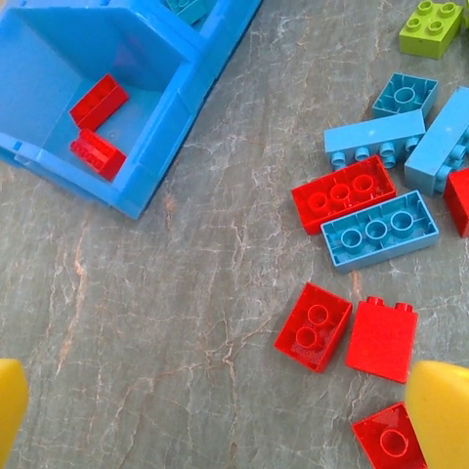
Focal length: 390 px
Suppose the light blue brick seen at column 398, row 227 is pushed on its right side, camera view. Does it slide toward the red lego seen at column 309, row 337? yes
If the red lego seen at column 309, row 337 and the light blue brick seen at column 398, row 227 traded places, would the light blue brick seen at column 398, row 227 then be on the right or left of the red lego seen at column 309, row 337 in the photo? left
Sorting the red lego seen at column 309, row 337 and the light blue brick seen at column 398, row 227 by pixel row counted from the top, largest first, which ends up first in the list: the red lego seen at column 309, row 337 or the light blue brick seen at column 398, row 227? the red lego
